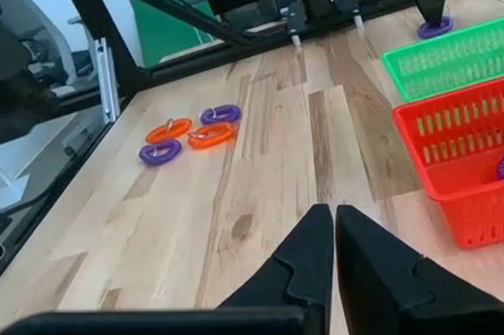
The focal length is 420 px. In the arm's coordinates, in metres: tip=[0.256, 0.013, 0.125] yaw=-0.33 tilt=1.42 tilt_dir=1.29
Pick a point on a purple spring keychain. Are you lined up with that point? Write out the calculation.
Purple spring keychain: at (160, 152)
Where the gripper would land if lowered vertically: below the image
Gap right in the image ≈ -0.227 m
Gap up in the image ≈ 0.360 m
Image right, in the arm's axes = (cos(yaw), sin(yaw)) = (cos(-0.33), sin(-0.33)) = (0.946, -0.324)
Image up, in the arm's axes = (-sin(yaw), cos(yaw)) = (0.324, 0.946)
Move = gap right × image right + gap up × image up = -0.227 × (0.946, -0.324) + 0.360 × (0.324, 0.946) = (-0.098, 0.414) m
Goal = tip + move = (0.256, 0.013) + (-0.098, 0.414) = (0.158, 0.427) m
Distance to move = √((-0.098)² + 0.414²) = 0.425 m
Lined up (within 0.02 m)? 0.425 ≥ 0.02, so no
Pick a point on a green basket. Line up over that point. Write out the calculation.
Green basket: at (490, 50)
Where the gripper would land if lowered vertically: below the image
Gap right in the image ≈ 0.154 m
Gap up in the image ≈ 0.307 m
Image right, in the arm's axes = (cos(yaw), sin(yaw)) = (cos(-0.33), sin(-0.33)) = (0.946, -0.324)
Image up, in the arm's axes = (-sin(yaw), cos(yaw)) = (0.324, 0.946)
Move = gap right × image right + gap up × image up = 0.154 × (0.946, -0.324) + 0.307 × (0.324, 0.946) = (0.245, 0.241) m
Goal = tip + move = (0.256, 0.013) + (0.245, 0.241) = (0.501, 0.254) m
Distance to move = √(0.245² + 0.241²) = 0.344 m
Lined up before moving (within 0.02 m)? 0.344 ≥ 0.02, so no
